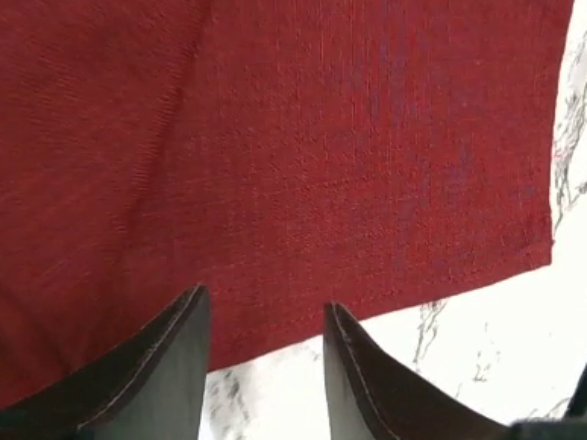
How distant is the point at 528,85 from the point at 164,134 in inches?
5.61

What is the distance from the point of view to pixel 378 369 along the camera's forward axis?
98mm

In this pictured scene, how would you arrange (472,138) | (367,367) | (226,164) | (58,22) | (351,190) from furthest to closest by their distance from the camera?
(472,138), (351,190), (226,164), (58,22), (367,367)

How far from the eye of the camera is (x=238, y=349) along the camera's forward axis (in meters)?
0.19

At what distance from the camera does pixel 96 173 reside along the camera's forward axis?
155 millimetres

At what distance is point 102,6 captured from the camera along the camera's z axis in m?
0.15

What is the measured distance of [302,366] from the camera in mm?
205

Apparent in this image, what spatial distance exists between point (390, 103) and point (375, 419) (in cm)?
13.9

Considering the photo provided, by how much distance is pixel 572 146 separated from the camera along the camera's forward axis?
0.25 m

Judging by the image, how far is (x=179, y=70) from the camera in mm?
161

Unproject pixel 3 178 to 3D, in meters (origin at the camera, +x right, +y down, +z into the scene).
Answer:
(-0.071, -0.010, 0.144)

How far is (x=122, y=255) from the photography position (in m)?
0.16

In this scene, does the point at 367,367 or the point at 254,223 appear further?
the point at 254,223

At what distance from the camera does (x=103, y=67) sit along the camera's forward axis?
150mm

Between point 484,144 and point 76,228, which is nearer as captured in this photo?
point 76,228

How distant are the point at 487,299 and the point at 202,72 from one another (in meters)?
0.15

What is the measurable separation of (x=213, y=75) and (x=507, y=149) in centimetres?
12.2

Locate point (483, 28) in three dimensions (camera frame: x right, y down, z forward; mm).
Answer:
(66, -67, 210)

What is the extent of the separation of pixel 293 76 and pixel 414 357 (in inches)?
4.69

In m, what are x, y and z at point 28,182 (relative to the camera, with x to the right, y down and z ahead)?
(-0.066, -0.009, 0.147)

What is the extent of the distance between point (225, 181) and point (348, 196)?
1.76 inches

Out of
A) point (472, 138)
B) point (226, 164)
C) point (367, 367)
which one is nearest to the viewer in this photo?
point (367, 367)

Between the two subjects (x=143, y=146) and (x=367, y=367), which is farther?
(x=143, y=146)
